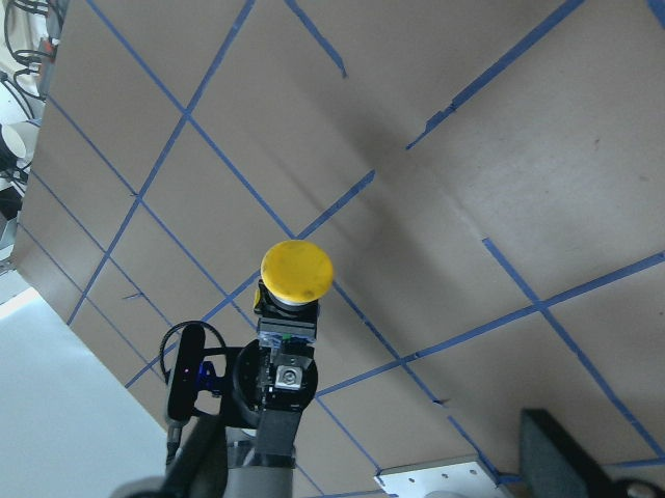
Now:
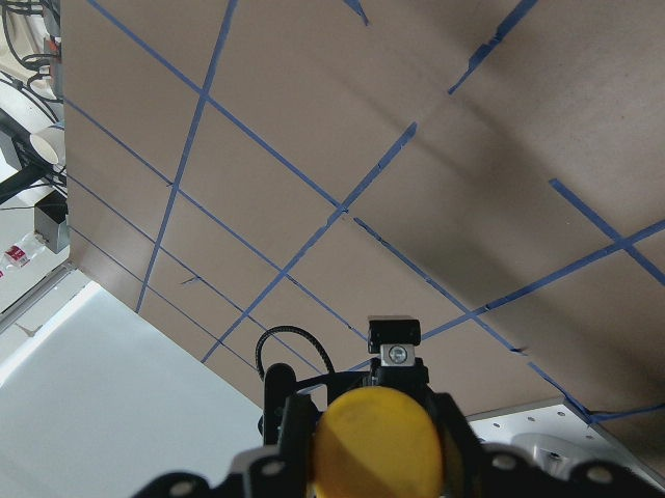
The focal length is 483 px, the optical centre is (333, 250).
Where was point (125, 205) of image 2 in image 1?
[83, 210]
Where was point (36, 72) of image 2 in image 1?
[26, 67]
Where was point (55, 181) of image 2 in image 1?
[15, 176]
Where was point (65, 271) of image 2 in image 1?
[3, 269]
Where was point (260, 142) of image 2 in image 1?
[230, 167]
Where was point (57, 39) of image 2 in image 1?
[54, 41]
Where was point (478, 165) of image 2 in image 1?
[424, 217]
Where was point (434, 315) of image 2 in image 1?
[368, 359]
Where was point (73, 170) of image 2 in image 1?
[38, 167]
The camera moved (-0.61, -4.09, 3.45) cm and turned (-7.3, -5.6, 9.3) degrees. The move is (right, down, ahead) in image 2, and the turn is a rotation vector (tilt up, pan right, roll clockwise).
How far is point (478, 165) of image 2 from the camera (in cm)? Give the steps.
Match in image 1: (424, 217)
Lens distortion: small
Without the rotation = (424, 217) rotated by (7.3, 5.6, -9.3) degrees = (464, 134)
Shift in y = 134 − 165 = -31 px
Pixels from centre = 134 − 250 = -116 px
Depth = (focal length × move down − pixels from centre × move ahead) ÷ shift = (483 × (-4.09) − (-116) × 3.45) ÷ (-31) = (-1975.47 − (-400.2)) ÷ (-31) = -1575.27 ÷ (-31) = 50.8 cm
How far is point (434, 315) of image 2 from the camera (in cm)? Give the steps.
Match in image 1: (368, 359)
Lens distortion: small
Without the rotation = (368, 359) rotated by (7.3, 5.6, -9.3) degrees = (427, 286)
Shift in y = 286 − 315 = -29 px
Pixels from centre = 286 − 250 = 36 px
Depth = (focal length × move down − pixels from centre × move ahead) ÷ shift = (483 × (-4.09) − 36 × 3.45) ÷ (-29) = (-1975.47 − 124.2) ÷ (-29) = -2099.67 ÷ (-29) = 72.4 cm
